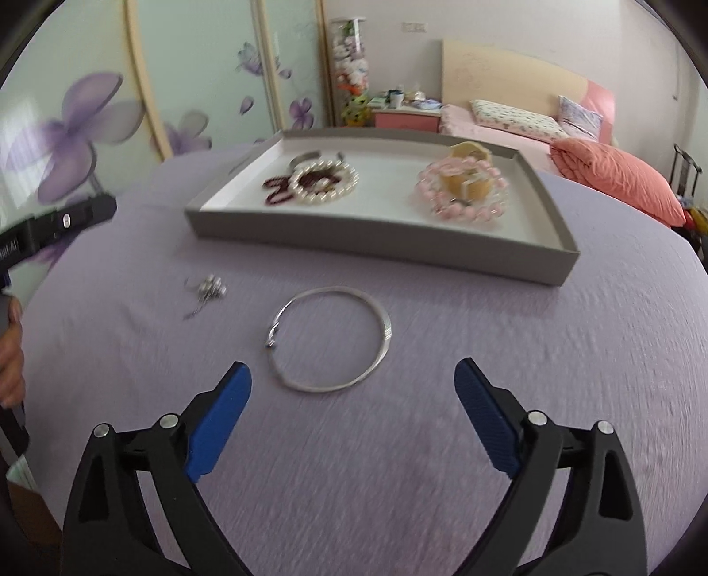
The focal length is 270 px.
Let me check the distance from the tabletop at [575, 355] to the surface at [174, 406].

25.6 cm

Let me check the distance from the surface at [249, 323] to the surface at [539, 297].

20.1 cm

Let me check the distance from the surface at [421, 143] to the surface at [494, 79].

191.1 cm

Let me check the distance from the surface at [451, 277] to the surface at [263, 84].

150.3 cm

